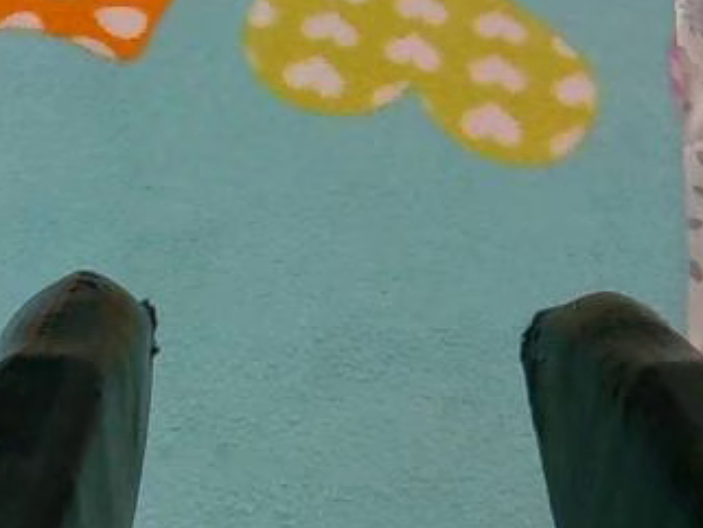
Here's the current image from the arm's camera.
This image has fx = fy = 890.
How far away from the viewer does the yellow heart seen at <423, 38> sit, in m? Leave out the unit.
0.338
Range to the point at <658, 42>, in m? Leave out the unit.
0.365
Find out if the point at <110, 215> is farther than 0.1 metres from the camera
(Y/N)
Y.
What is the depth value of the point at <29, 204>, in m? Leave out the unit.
0.253
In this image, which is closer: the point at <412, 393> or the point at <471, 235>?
point at <412, 393>
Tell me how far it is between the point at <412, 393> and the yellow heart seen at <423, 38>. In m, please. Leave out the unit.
0.156
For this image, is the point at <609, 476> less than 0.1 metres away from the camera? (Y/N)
Y.
